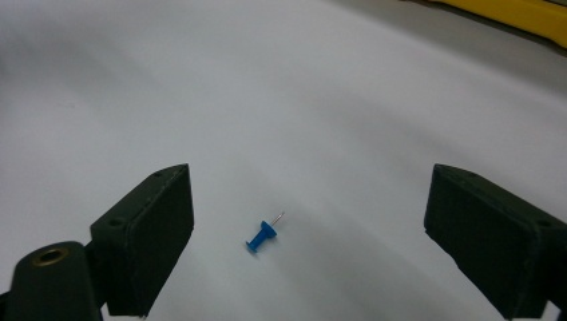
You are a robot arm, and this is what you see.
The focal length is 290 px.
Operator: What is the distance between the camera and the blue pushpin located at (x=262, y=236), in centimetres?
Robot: 13.2 cm
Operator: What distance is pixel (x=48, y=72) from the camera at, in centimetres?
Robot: 20.9 cm
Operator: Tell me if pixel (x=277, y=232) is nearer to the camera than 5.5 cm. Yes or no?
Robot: no
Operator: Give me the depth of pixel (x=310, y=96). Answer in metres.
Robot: 0.185 m
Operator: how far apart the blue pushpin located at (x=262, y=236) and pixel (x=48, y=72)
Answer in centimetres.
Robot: 20.3 cm
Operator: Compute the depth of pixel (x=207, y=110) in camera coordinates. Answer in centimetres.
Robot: 18.2 cm
